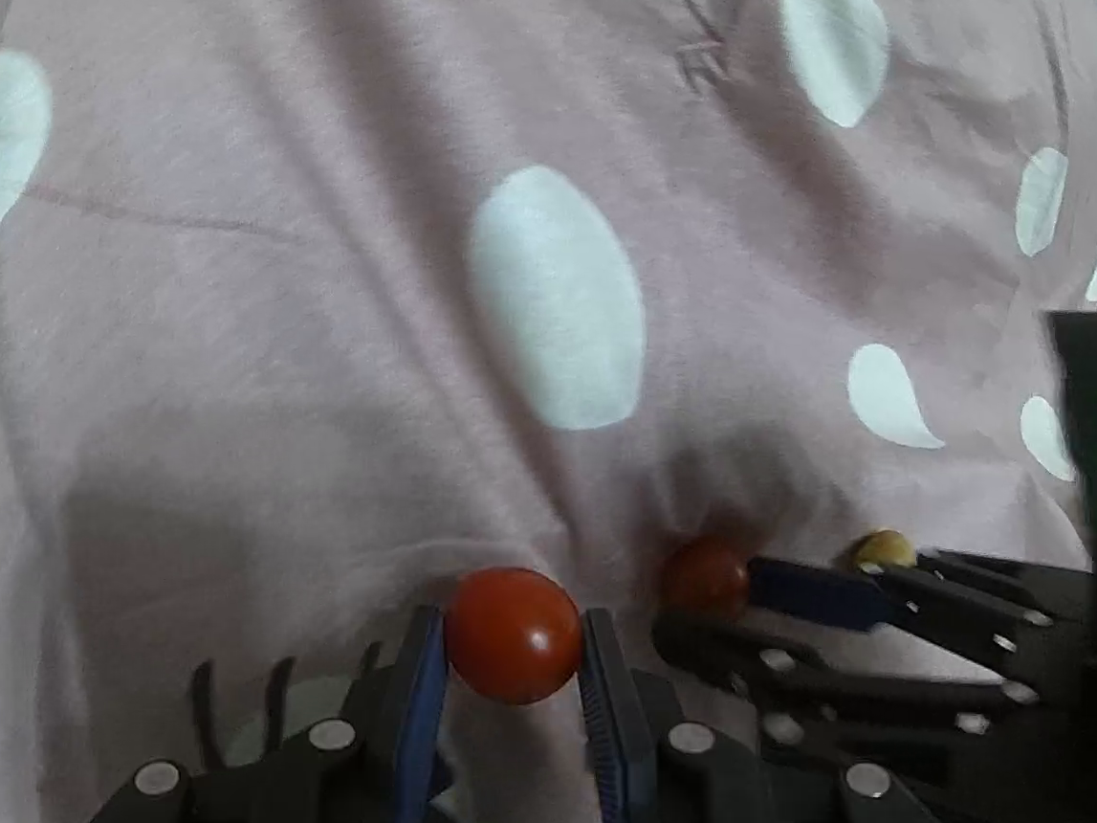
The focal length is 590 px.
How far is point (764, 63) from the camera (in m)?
0.154
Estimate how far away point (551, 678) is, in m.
0.108
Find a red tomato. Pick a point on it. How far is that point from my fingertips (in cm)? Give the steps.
Where the fingertips would meet: pixel (516, 631), depth ≈ 13.1 cm
Red tomato: pixel (515, 628), depth ≈ 10.7 cm
Ahead = object depth - fingertip depth = 10.7 - 13.1 = -2.4 cm
Right of the fingertips ≈ 0.0 cm
Down from the fingertips ≈ -0.7 cm
Total distance = √(ahead² + right² + down²) = √((-2.4)² + 0.0² + (-0.7)²) = 2.5 cm
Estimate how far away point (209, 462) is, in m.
0.113
